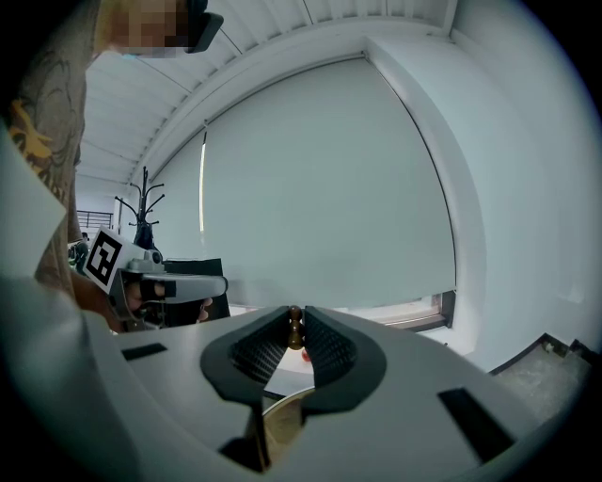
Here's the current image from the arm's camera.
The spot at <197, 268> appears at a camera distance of 60.5 cm.
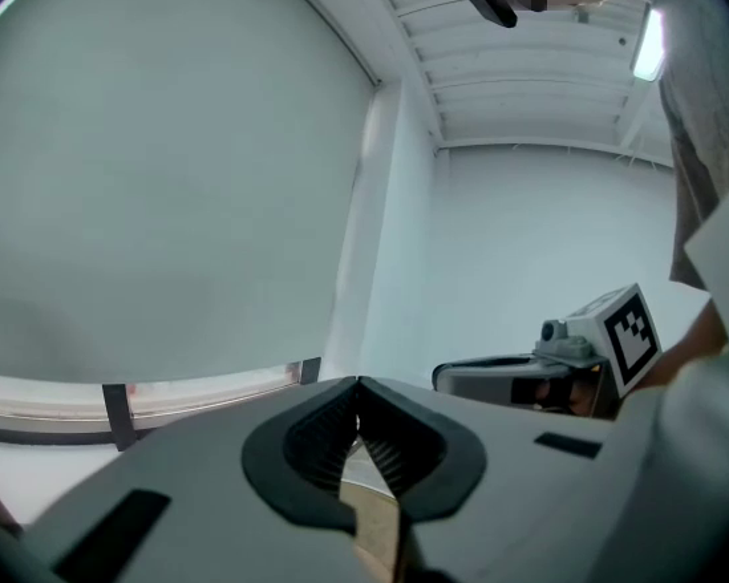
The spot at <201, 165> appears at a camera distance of 42.5 cm.
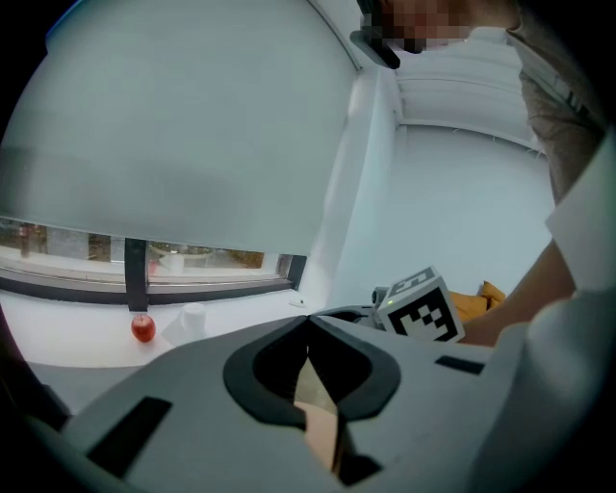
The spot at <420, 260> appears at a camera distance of 144.2 cm.
